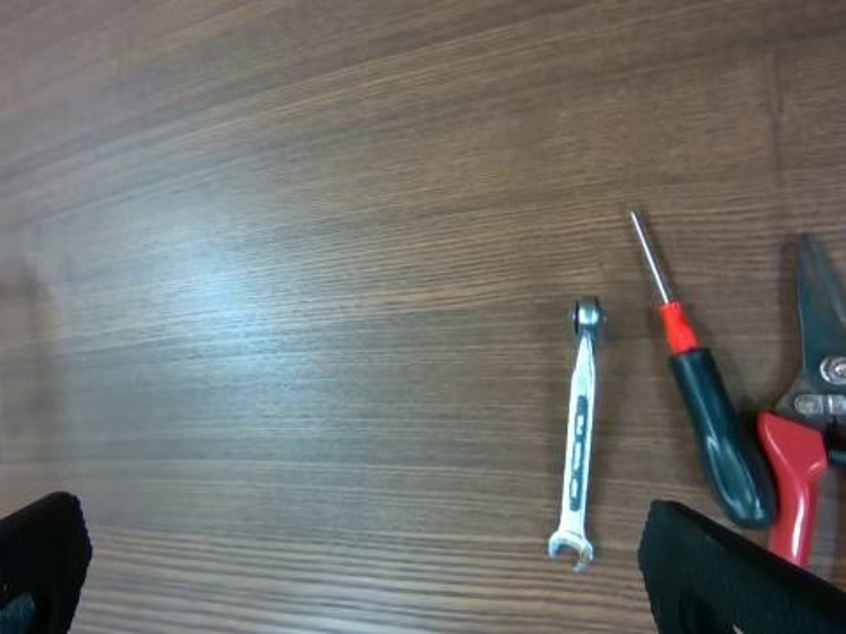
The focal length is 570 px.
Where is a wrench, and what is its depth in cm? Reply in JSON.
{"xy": [577, 434], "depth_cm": 26.4}
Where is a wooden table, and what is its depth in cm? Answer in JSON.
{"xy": [298, 210], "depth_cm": 35.2}
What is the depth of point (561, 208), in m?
0.29
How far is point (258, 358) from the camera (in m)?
0.35
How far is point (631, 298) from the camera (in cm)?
27.5
